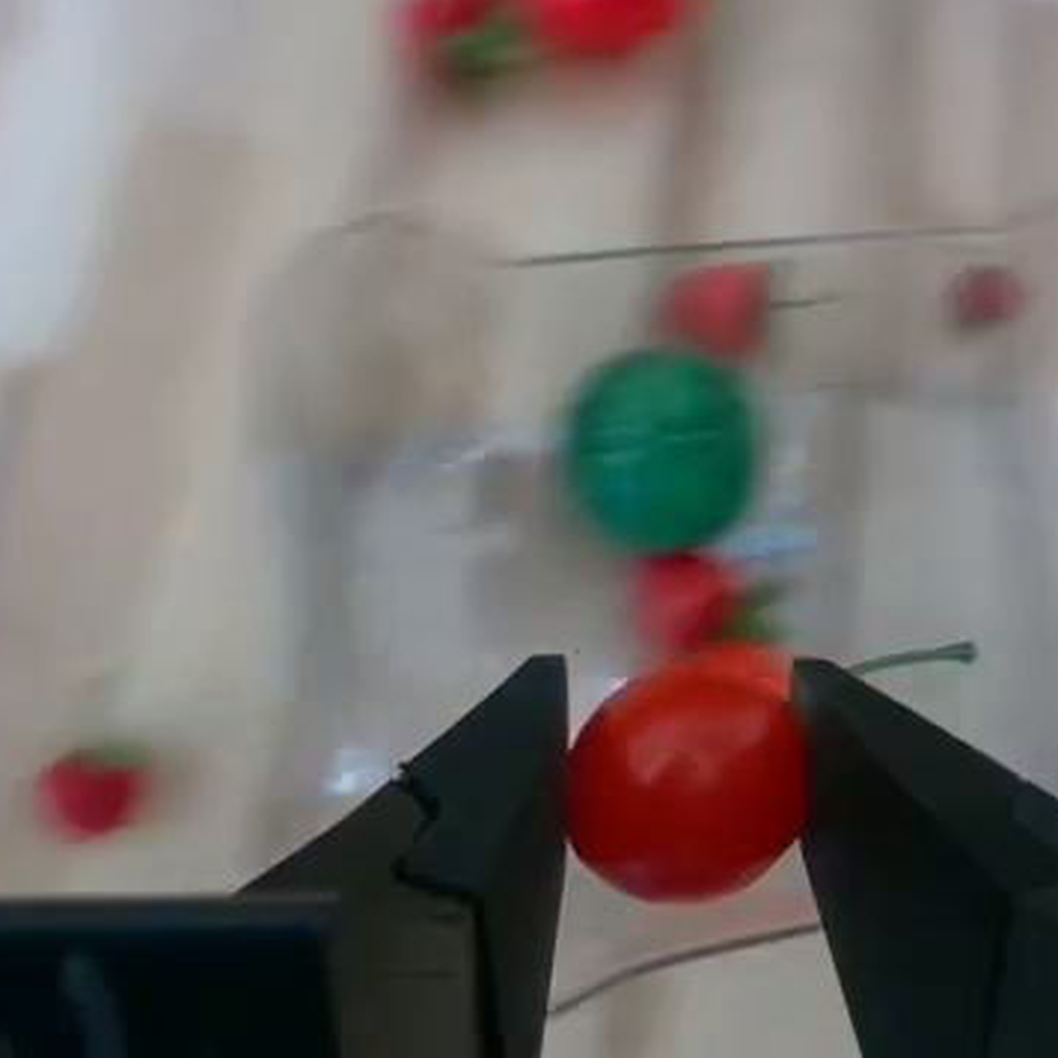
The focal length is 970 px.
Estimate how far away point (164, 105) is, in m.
0.324
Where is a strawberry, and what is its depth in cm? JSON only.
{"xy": [93, 786], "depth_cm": 25.3}
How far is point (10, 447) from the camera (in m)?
0.288
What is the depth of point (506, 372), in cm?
32.1
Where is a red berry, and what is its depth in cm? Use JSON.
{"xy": [714, 310], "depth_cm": 31.5}
